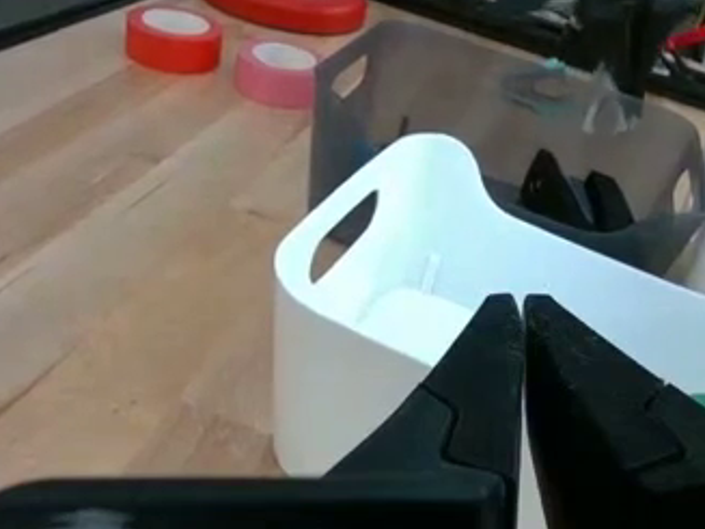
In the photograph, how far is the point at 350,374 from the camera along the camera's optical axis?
0.660 feet

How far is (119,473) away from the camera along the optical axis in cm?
24.3

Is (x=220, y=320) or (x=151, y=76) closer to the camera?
(x=220, y=320)

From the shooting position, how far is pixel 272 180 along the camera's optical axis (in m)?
0.40

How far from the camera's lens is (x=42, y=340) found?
0.924 ft

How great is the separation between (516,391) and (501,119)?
37.2cm

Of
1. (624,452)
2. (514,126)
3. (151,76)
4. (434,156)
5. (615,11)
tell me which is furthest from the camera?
(151,76)

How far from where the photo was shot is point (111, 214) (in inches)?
13.77

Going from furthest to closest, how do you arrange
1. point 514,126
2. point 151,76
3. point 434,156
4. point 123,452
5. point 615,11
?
point 151,76 > point 514,126 > point 615,11 > point 434,156 > point 123,452

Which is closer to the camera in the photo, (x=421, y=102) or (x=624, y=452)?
(x=624, y=452)

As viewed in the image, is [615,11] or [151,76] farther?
[151,76]

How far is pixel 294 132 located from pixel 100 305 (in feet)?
0.62

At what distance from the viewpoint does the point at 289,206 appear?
38.1 cm

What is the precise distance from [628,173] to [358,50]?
0.18 m

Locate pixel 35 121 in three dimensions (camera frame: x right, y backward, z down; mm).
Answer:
(-167, -402, -77)

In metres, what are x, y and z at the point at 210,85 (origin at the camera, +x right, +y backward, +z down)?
(-0.092, -0.480, -0.120)

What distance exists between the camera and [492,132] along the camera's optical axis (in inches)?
16.88

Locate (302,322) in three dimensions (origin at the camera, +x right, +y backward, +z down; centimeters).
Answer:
(-1.3, -20.2, 1.6)

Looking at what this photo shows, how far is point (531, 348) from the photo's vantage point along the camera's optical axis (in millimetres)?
88

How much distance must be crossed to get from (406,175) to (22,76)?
0.885 feet

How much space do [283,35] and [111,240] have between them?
0.31 m

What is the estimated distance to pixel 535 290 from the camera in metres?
0.31

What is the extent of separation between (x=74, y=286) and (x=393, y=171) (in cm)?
13.8
